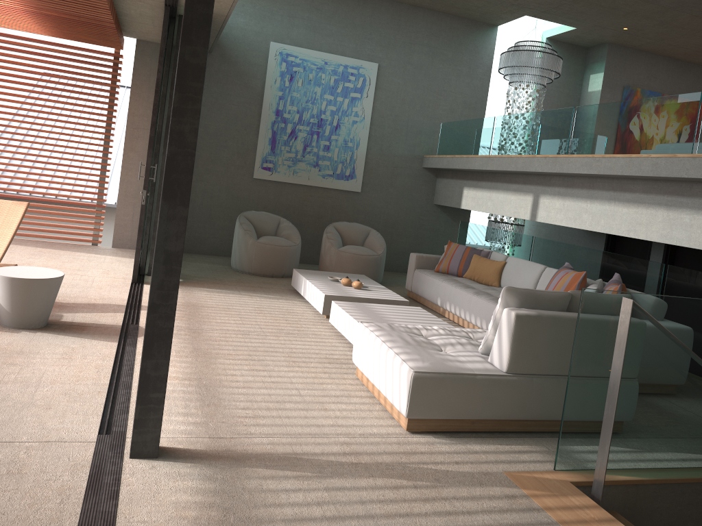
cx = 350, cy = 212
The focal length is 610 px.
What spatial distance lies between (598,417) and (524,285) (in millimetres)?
3387

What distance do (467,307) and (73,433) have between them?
4.20 m

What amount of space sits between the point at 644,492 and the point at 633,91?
8706 millimetres

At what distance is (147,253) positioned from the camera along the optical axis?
8.47m

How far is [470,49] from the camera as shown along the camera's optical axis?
10050 millimetres

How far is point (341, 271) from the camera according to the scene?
8116 millimetres

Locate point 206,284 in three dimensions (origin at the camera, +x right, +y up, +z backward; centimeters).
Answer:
(-163, -82, -683)

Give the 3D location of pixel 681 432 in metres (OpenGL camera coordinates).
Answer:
(1.87, -1.25, -3.43)

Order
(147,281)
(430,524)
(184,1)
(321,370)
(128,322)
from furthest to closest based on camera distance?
(147,281), (184,1), (128,322), (321,370), (430,524)

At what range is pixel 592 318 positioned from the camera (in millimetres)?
3179

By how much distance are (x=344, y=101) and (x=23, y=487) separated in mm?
7676

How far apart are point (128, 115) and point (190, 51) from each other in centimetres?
644

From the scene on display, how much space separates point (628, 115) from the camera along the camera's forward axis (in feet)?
19.6

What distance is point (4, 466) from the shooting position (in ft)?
8.34

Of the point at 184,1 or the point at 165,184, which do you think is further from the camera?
the point at 184,1

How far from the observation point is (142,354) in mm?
2685

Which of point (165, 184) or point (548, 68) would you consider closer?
point (165, 184)

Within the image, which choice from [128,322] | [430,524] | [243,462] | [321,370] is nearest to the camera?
[430,524]

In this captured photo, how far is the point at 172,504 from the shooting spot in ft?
7.86

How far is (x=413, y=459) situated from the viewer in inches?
122

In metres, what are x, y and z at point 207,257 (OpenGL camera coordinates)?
(-2.08, -0.66, -8.77)

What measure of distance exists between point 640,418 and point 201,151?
7027 millimetres

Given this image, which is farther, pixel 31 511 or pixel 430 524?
pixel 430 524
